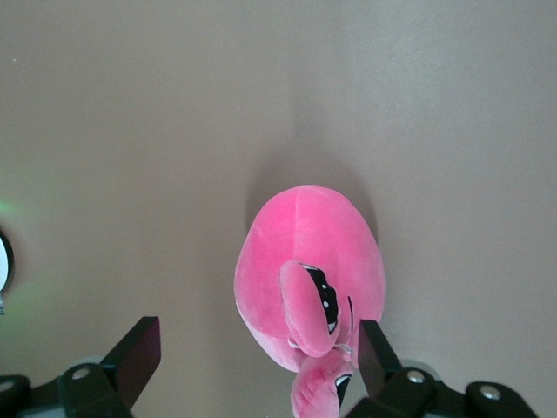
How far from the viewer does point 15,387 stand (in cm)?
10.0

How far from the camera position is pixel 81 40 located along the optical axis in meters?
0.44

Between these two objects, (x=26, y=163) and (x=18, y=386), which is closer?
(x=18, y=386)

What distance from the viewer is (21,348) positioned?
0.56 m

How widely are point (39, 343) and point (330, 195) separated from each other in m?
0.55

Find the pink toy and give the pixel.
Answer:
[305,271]

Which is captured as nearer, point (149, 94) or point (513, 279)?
point (513, 279)

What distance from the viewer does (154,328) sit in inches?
5.79

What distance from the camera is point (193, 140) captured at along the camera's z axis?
418 millimetres

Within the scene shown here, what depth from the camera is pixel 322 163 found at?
1.246 ft

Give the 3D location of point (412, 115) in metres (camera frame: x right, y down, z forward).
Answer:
(0.136, -0.101, 0.348)

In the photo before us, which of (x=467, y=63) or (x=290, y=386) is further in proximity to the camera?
(x=290, y=386)

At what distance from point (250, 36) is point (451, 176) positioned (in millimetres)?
267

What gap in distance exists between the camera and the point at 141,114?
431 mm

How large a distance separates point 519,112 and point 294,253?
10.20 inches

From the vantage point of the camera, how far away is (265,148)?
1.294 feet

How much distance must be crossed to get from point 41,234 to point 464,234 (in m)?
0.58

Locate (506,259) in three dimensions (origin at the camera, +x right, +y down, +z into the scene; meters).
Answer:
(0.234, 0.049, 0.348)
